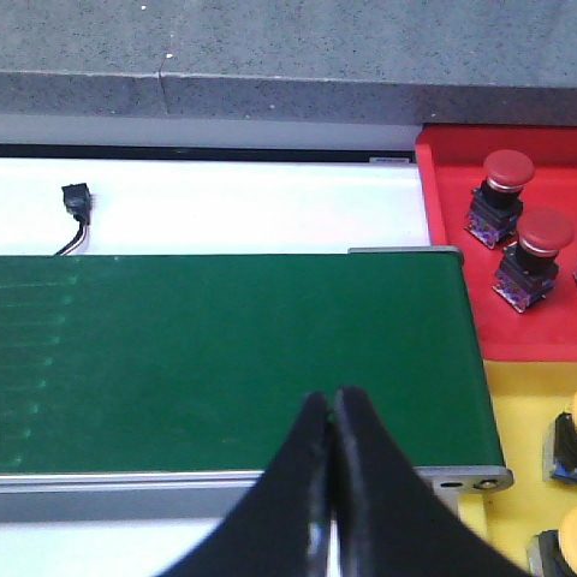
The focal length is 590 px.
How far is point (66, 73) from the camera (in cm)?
47.9
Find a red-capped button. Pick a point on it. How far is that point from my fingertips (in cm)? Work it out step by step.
Where the fingertips would meet: pixel (345, 437), depth ~ 11.7 cm
Red-capped button: pixel (509, 167), depth ~ 44.5 cm
Ahead = object depth - fingertip depth = 44.5 - 11.7 = 32.8 cm
Right of the fingertips ~ 13.1 cm
Down from the fingertips ~ -11.2 cm
Straight-line distance = sqrt(ahead**2 + right**2 + down**2) = sqrt(32.8**2 + 13.1**2 + (-11.2)**2) = 37.1 cm
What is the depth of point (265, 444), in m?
0.315
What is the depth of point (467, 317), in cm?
37.1
